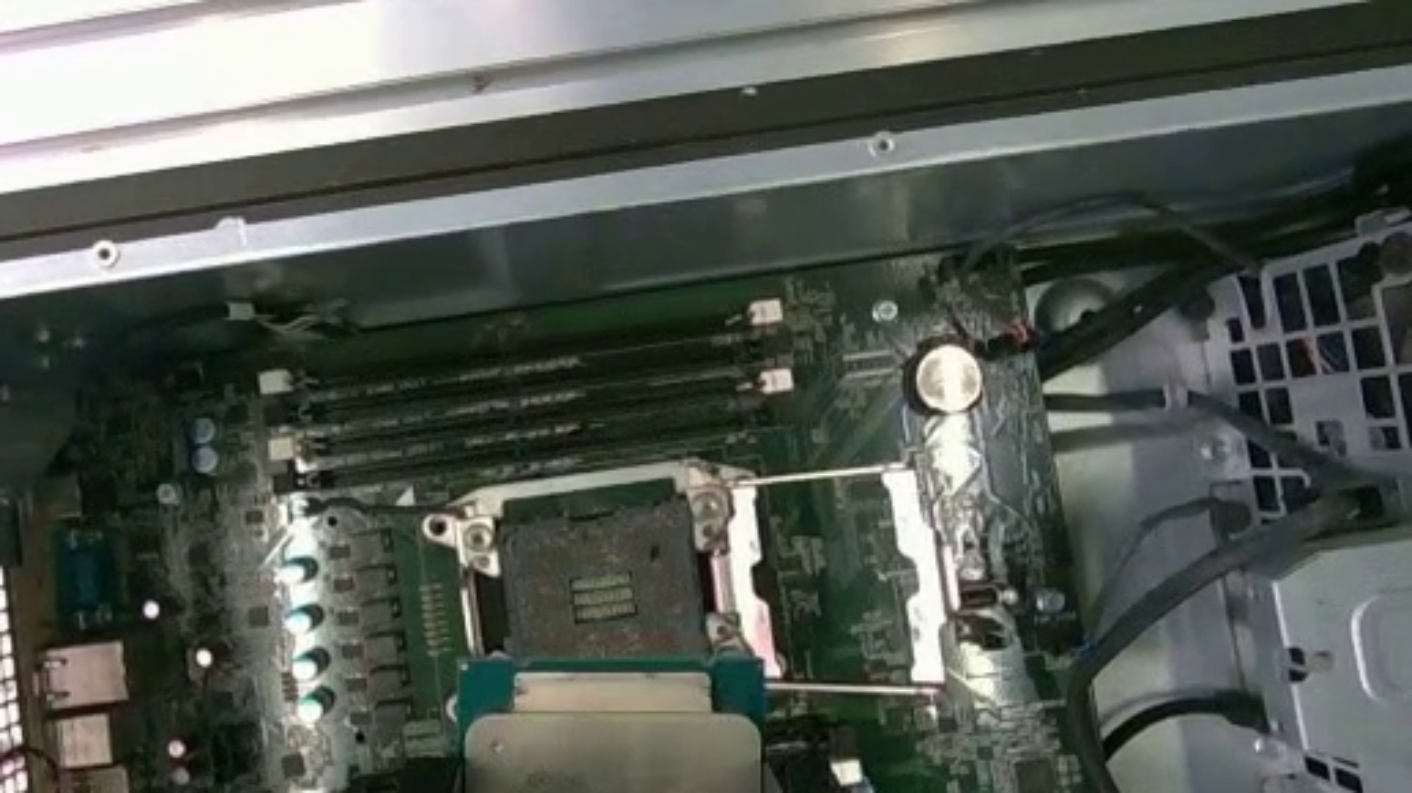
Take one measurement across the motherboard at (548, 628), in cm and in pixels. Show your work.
Physical span ≈ 30.2 cm
Edge pixels: (45, 679), (1068, 576)
Apparent span = √((1068 - 45)² + (679 - 576)²) = 1028 px
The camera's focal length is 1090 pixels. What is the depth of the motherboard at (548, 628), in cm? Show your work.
Distance = focal length × physical span / apparent span = 1090 × 30.2 / 1028 = 32.0 cm
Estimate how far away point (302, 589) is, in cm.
33.3
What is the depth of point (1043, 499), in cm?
33.1
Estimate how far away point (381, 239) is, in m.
0.19
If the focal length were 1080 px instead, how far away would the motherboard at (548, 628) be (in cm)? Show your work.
Distance = focal length × physical span / apparent span = 1080 × 30.2 / 1028 = 31.7 cm
